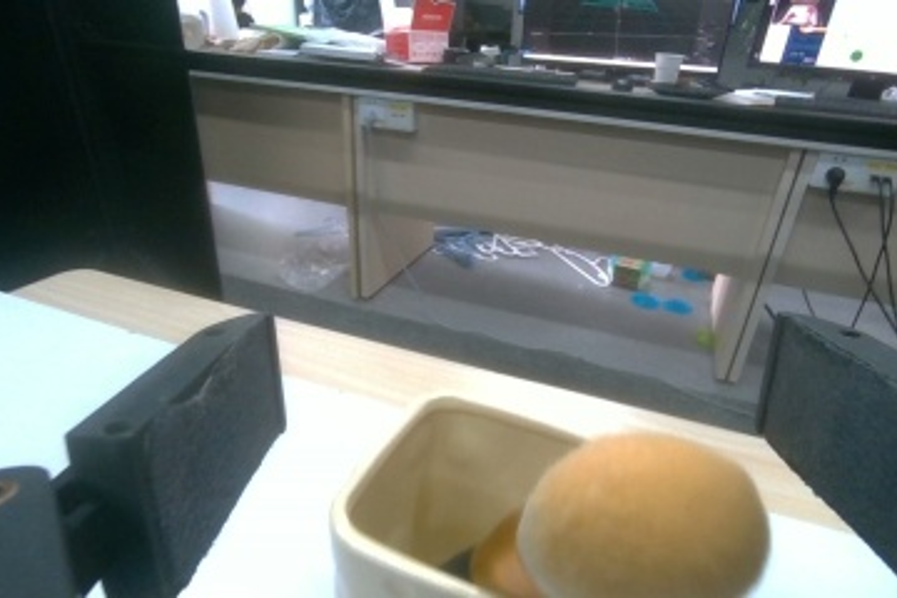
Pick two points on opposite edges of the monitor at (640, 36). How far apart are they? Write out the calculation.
Real size ≈ 58.4 cm
Opposite edges: (522, 36), (726, 36)
Apparent size = 726 - 522 = 204 px
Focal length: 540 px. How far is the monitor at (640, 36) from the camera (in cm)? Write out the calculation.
Depth = focal length * real size / apparent size = 540 * 58.4 / 204 = 154.6 cm
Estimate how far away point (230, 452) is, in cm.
7.7
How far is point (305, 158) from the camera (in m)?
1.704
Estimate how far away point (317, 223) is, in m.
2.324
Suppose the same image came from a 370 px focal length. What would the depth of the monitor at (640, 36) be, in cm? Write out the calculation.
Depth = focal length * real size / apparent size = 370 * 58.4 / 204 = 105.9 cm
